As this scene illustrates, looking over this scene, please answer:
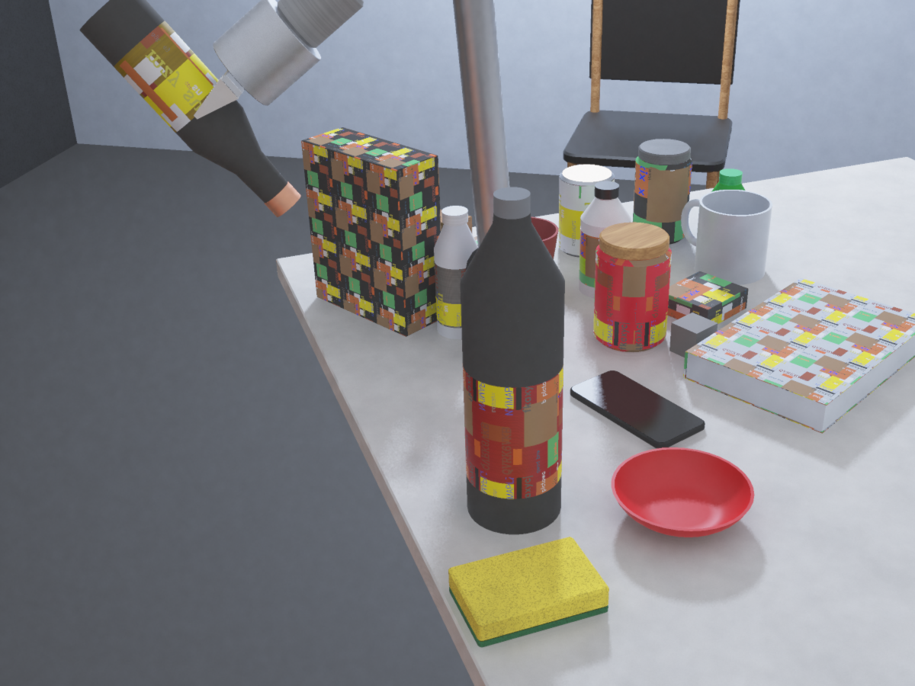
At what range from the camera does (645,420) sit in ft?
3.814

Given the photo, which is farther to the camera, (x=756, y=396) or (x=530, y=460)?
(x=756, y=396)

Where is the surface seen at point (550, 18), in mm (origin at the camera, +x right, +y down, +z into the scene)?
(328, -1147, 3979)

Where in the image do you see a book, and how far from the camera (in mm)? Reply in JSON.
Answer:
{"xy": [805, 353], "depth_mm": 1222}

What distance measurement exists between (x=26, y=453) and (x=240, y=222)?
144.1cm

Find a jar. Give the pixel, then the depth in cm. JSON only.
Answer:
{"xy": [632, 286], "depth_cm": 125.9}

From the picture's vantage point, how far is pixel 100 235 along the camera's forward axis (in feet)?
12.696

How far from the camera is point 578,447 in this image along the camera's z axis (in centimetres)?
113.7

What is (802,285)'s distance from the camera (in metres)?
1.368

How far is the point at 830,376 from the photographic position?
3.861 feet

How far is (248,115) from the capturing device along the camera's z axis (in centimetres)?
447.9

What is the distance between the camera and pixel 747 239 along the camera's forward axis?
1.422 metres

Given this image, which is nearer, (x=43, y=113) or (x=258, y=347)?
(x=258, y=347)

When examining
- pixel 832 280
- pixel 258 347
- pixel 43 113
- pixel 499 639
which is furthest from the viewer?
pixel 43 113

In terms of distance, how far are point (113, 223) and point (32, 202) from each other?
43.2 centimetres

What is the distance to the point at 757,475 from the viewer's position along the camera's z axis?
1.086 meters

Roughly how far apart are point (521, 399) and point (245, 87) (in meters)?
0.357

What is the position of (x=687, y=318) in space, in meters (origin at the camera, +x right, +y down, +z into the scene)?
(0.265, -0.028, 1.295)

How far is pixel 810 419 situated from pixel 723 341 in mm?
143
